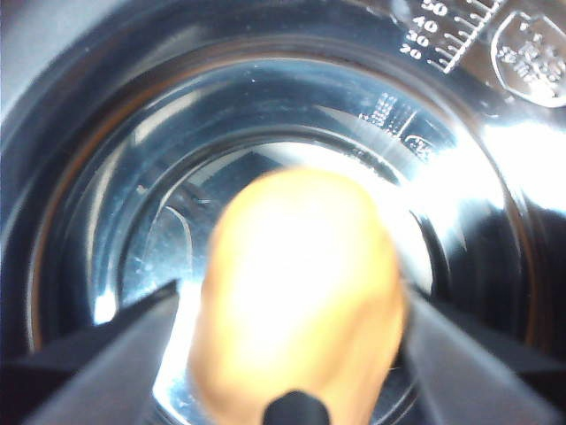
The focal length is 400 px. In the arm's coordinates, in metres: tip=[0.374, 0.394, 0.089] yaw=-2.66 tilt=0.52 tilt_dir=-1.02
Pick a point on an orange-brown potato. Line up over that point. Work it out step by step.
Orange-brown potato: at (301, 283)
Where the gripper would land: (289, 288)
Gap right in the picture: about 0.004 m
Gap up in the picture: about 0.003 m
Picture right, in the arm's axes = (cos(yaw), sin(yaw)) = (cos(-2.66), sin(-2.66)) = (-0.886, -0.463)
Picture up, in the arm's axes = (-sin(yaw), cos(yaw)) = (0.463, -0.886)
Move = gap right * picture right + gap up * picture up = 0.004 * (-0.886, -0.463) + 0.003 * (0.463, -0.886) = (-0.002, -0.005) m
Target = tip + move = (0.374, 0.394) + (-0.002, -0.005) = (0.372, 0.389) m
Distance to move = sqrt((-0.002)^2 + (-0.005)^2) = 0.005 m
Lined up to begin with (within 0.02 m)? 0.005 < 0.02, so yes
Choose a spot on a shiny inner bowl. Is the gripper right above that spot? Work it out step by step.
Shiny inner bowl: at (87, 141)
Where the gripper would land: (289, 288)
Gap right in the picture: about -0.072 m
Gap up in the picture: about 0.050 m
Picture right, in the arm's axes = (cos(yaw), sin(yaw)) = (cos(-2.66), sin(-2.66)) = (-0.886, -0.463)
Picture up, in the arm's axes = (-sin(yaw), cos(yaw)) = (0.463, -0.886)
Move = gap right * picture right + gap up * picture up = -0.072 * (-0.886, -0.463) + 0.050 * (0.463, -0.886) = (0.087, -0.011) m
Target = tip + move = (0.374, 0.394) + (0.087, -0.011) = (0.461, 0.383) m
Distance to move = sqrt(0.087^2 + (-0.011)^2) = 0.088 m
Lined up (within 0.02 m)? 0.088 >= 0.02, so no
